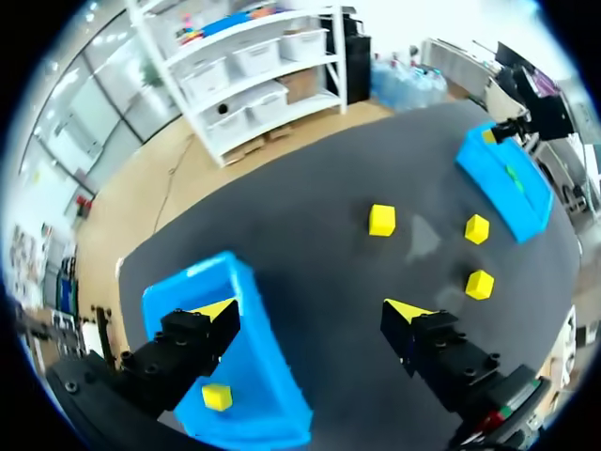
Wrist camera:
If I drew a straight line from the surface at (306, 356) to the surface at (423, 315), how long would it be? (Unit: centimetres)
18.7 cm
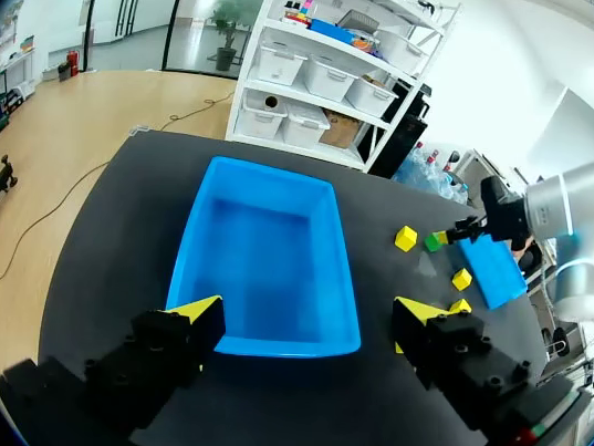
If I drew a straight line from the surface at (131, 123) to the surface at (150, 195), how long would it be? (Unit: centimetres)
181.9 cm
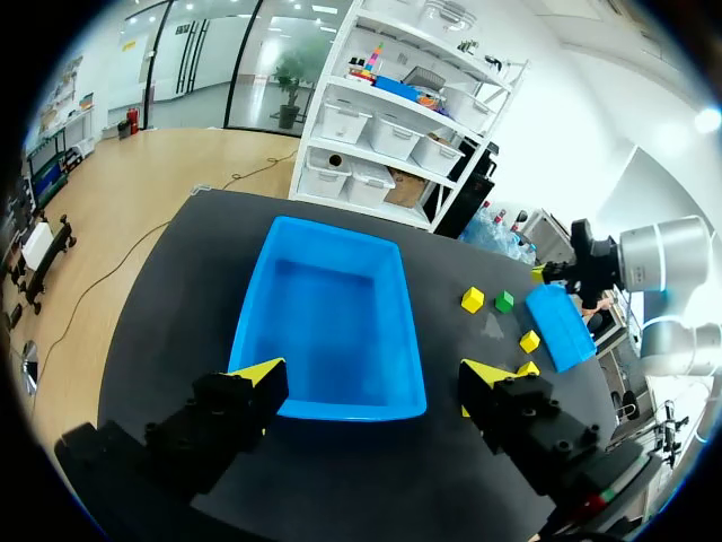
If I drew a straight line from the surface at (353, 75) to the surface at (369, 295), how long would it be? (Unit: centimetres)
135.2 cm
